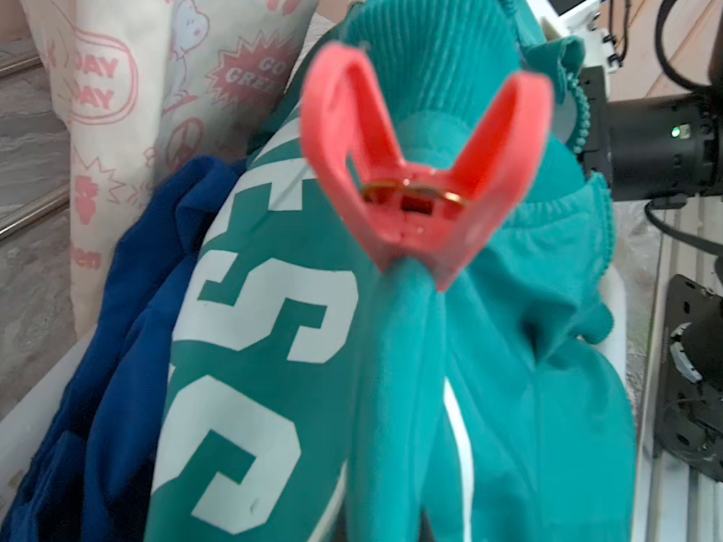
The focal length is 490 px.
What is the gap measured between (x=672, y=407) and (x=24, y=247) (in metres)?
0.524

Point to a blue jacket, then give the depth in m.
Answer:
(118, 361), 0.226 m

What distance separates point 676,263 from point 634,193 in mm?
332

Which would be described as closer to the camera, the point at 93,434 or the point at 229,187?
the point at 93,434

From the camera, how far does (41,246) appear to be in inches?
14.89

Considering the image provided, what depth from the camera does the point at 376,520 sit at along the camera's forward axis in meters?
0.070

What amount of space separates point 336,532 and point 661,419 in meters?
0.415

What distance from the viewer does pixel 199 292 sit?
17.4 centimetres

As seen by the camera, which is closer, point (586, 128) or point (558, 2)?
point (586, 128)

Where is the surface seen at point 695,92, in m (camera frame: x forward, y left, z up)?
(0.250, -0.182, 0.091)

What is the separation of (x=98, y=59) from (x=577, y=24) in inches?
9.84

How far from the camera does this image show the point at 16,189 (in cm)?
40.3

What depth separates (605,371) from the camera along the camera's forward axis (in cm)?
25.1

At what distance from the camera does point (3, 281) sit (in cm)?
35.8

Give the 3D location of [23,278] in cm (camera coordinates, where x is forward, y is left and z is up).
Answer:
(36.1, 24.1, -0.3)

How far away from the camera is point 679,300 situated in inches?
18.98

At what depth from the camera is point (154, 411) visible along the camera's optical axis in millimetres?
206

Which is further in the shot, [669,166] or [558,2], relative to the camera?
[558,2]
